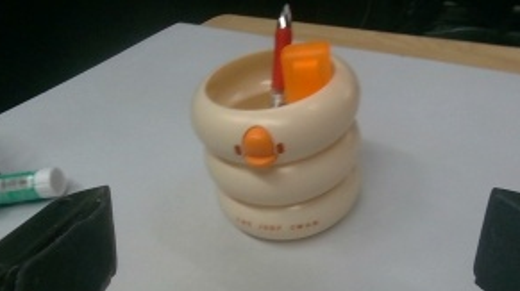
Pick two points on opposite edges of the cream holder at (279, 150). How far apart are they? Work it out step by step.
True span: about 9.0 cm
Opposite edges: (206, 145), (358, 145)
Apparent span = 358 - 206 = 152 px
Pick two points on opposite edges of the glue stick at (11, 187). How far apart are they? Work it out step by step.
True span: about 2.5 cm
Opposite edges: (9, 173), (13, 201)
Apparent span = sqrt((13 - 9)^2 + (201 - 173)^2) = 28 px
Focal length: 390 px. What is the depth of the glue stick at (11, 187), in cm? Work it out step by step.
Distance from the camera = focal length * true span / apparent span = 390 * 2.5 / 28 = 34.8 cm
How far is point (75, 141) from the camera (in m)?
0.415
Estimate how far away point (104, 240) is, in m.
0.082
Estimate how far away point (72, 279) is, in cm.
7.1
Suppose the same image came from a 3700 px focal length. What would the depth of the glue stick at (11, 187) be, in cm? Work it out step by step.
Distance from the camera = focal length * true span / apparent span = 3700 * 2.5 / 28 = 330.4 cm
